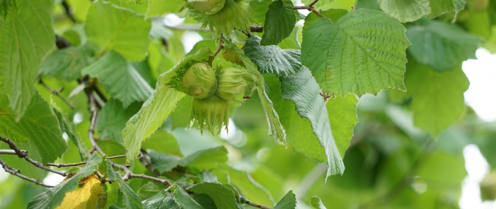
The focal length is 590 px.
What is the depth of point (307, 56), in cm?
38.4
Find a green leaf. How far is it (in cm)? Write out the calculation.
Position in the image: (155, 108)
Opposite edges: (127, 160), (203, 49)
Size in the image = √((203 - 127)² + (160 - 49)²) = 135 px
Real size ≈ 8.5 cm
Depth = focal length × real size / size in the image = 590 × 8.5 / 135 = 37.1 cm
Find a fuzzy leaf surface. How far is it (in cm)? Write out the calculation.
Position in the image: (355, 53)
Opposite edges: (301, 53), (404, 53)
Size in the image = 404 - 301 = 103 px
Real size ≈ 6.7 cm
Depth = focal length × real size / size in the image = 590 × 6.7 / 103 = 38.4 cm
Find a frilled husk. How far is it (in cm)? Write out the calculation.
Position in the image: (210, 114)
Opposite edges: (189, 113), (228, 114)
Size in the image = √((228 - 189)² + (114 - 113)²) = 39 px
Real size ≈ 2.4 cm
Depth = focal length × real size / size in the image = 590 × 2.4 / 39 = 36.3 cm
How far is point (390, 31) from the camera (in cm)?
38.3
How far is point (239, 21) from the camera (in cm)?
36.2
